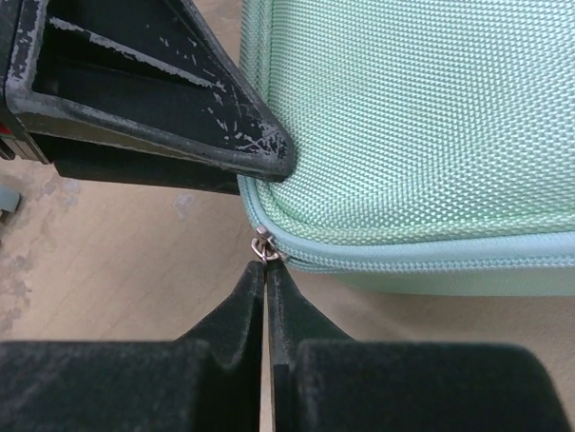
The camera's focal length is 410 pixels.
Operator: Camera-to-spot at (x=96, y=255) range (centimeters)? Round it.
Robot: 28
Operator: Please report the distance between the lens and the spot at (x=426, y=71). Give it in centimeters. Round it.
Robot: 12
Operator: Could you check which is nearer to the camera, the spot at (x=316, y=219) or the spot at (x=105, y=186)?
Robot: spot at (x=316, y=219)
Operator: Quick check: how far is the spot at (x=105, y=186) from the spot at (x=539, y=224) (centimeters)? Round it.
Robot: 27
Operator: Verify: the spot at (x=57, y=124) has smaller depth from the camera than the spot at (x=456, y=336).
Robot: yes
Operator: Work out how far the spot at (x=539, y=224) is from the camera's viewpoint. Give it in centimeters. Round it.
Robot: 10
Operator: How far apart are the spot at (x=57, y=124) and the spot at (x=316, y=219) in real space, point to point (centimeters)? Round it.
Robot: 8
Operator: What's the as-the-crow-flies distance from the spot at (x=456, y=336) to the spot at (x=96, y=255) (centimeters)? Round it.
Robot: 23
